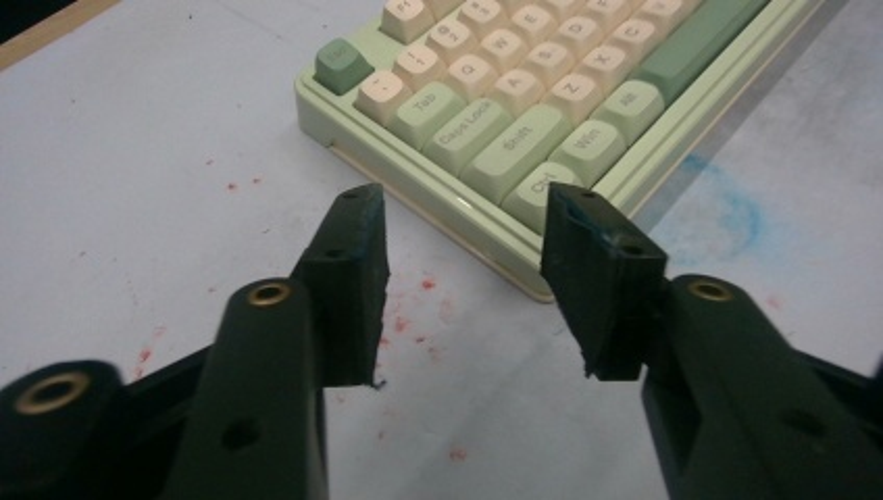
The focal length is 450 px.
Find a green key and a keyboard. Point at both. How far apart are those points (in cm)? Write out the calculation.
Green key: at (344, 67), depth ≈ 17.9 cm
Keyboard: at (482, 98), depth ≈ 16.6 cm
Offset across the image ≈ 5.6 cm
Depth offset = 17.9 - 16.6 = 1.3 cm
Straight-line distance = sqrt(offset across the image^2 + depth offset^2) = sqrt(5.6^2 + 1.3^2) = 5.7 cm
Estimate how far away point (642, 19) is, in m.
0.175
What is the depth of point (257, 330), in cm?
6.9
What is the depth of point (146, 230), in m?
0.203
